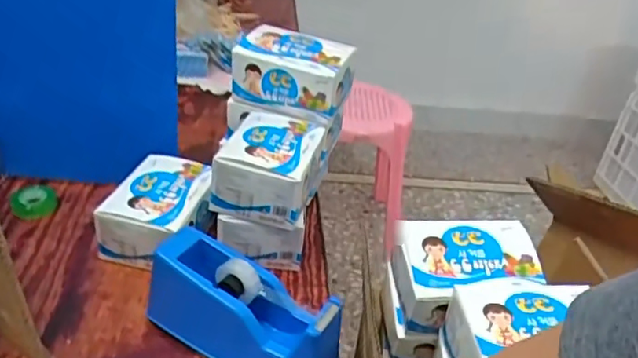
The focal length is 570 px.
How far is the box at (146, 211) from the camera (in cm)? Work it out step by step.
Endpoints: (110, 261), (207, 164)
Real span ~ 17.6 cm
Span in the image = sqrt((207 - 110)**2 + (261 - 164)**2) = 137 px
Distance from the camera = focal length * real span / span in the image = 570 * 17.6 / 137 = 73.2 cm
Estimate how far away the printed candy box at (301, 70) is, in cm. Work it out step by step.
Endpoints: (232, 56), (353, 80)
Real span ~ 17.0 cm
Span in the image = sqrt((353 - 232)**2 + (80 - 56)**2) = 123 px
Distance from the camera = focal length * real span / span in the image = 570 * 17.0 / 123 = 78.8 cm
